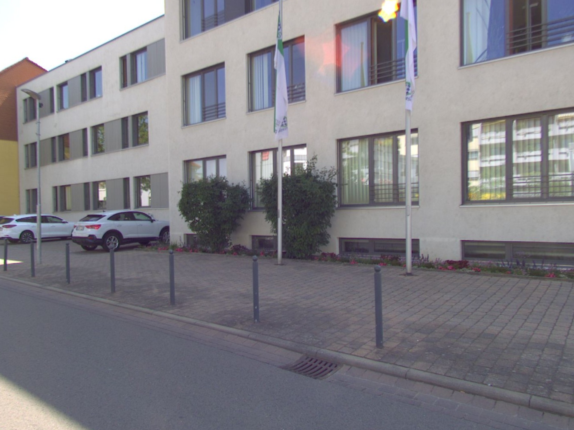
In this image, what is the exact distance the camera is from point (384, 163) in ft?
40.1

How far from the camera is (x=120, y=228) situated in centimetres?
1603

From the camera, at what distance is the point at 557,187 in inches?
384

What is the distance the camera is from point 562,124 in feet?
32.6

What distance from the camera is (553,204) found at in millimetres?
9576

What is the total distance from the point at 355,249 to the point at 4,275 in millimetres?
9885

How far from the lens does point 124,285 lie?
8717mm

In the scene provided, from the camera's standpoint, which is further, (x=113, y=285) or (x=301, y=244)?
(x=301, y=244)

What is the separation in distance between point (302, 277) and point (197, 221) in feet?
19.1

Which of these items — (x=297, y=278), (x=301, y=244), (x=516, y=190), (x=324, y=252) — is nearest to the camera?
(x=297, y=278)

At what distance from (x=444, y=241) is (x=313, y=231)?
3.24m

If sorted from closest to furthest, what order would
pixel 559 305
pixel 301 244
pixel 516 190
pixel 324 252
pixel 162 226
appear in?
pixel 559 305 < pixel 516 190 < pixel 301 244 < pixel 324 252 < pixel 162 226

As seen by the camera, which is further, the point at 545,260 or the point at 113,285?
the point at 545,260

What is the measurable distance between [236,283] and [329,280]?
1923 mm

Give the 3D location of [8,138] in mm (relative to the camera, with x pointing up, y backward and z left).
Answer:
(5593, -30316, 20861)

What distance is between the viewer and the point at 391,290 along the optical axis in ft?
25.4

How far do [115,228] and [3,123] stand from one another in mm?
21538

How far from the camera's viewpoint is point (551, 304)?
21.8 feet

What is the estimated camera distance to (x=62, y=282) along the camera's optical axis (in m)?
9.28

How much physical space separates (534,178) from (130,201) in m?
18.8

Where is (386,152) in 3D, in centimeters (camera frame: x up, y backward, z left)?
(170, -1217, -276)

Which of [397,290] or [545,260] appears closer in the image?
[397,290]

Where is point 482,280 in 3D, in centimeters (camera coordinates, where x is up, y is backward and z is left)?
(-123, -853, -374)
